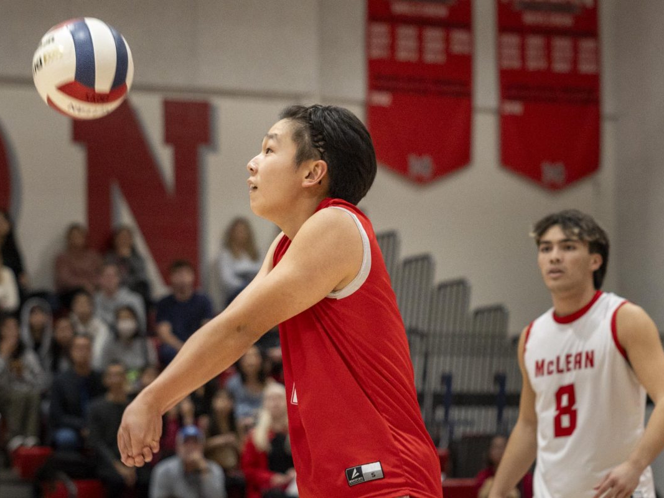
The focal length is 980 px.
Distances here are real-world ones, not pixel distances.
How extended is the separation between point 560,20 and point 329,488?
13243 millimetres

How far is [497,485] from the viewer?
13.4 ft

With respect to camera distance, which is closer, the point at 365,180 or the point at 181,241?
the point at 365,180

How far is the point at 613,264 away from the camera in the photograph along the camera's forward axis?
14739 mm

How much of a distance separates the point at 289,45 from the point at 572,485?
406 inches

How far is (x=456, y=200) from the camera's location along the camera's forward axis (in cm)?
1420

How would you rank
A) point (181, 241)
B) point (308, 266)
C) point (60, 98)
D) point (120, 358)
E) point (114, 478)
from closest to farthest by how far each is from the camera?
point (308, 266) → point (60, 98) → point (114, 478) → point (120, 358) → point (181, 241)

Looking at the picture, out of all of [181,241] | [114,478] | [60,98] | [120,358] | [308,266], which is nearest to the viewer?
[308,266]

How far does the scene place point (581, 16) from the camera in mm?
14800

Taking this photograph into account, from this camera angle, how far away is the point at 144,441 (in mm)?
2297

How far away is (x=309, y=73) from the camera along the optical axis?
13483 millimetres

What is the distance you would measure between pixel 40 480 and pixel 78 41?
5.67 m

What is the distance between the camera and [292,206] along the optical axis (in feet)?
9.17

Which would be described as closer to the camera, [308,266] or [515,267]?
[308,266]

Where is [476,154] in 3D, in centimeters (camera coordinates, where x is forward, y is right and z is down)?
(1431, 212, -138)

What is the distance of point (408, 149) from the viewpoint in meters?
13.9

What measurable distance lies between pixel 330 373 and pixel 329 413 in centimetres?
11

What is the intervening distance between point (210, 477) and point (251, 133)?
6089 mm

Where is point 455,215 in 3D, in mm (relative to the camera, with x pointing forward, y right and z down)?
(14181, 1790, -484)

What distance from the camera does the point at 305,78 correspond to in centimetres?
1346

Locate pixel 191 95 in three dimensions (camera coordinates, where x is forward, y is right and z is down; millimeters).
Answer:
(13163, -1899, -2071)

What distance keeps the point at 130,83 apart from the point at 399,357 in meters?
2.08

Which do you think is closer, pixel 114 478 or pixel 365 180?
pixel 365 180
